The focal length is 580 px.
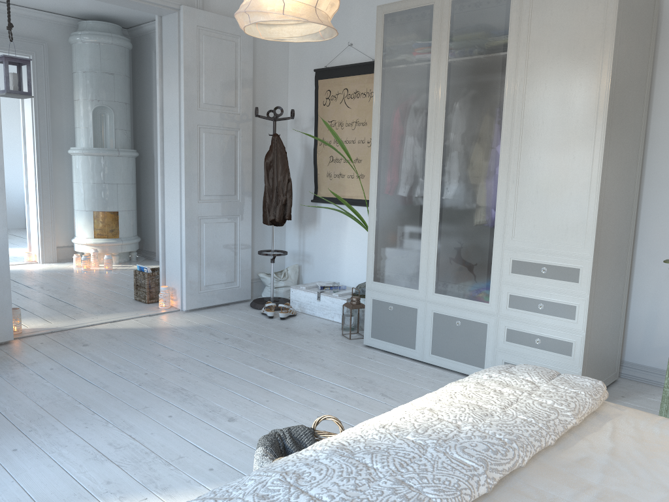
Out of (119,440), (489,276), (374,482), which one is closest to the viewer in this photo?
(374,482)

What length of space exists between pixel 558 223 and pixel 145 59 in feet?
19.1

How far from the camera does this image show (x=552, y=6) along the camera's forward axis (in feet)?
9.37

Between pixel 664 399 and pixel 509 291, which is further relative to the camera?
pixel 509 291

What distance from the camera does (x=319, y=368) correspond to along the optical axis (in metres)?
3.42

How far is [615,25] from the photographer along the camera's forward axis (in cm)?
266

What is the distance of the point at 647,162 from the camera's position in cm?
330

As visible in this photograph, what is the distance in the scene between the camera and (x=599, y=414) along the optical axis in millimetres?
1535

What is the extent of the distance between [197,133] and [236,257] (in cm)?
108

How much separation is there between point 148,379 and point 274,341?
99cm

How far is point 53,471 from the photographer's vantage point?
7.21 ft

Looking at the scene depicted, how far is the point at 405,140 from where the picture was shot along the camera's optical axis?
21.3ft

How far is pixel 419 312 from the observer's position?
140 inches

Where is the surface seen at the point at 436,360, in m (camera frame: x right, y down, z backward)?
(0.62, 0.60, -3.52)

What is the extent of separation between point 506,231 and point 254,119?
2.72 meters

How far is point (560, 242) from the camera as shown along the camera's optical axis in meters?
2.93

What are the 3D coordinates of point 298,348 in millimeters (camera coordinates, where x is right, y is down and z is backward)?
(-239, 570, -3825)

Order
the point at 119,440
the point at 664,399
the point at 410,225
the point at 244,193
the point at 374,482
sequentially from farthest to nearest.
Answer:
the point at 410,225, the point at 244,193, the point at 664,399, the point at 119,440, the point at 374,482

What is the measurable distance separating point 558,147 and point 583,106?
0.71ft

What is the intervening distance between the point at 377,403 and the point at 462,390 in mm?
1454

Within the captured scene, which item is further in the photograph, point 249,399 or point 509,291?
point 509,291

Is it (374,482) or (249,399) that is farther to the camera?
(249,399)

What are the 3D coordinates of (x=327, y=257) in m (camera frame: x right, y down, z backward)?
(-0.06, -0.04, -5.10)
